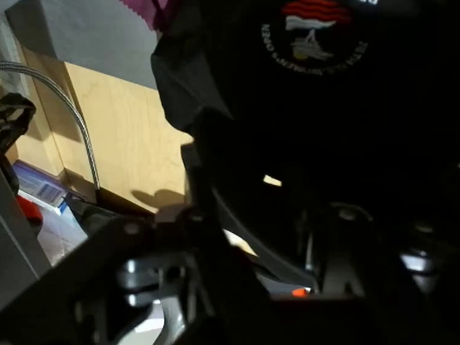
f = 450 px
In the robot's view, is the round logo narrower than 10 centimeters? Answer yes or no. Yes
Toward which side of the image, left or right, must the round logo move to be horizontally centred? left
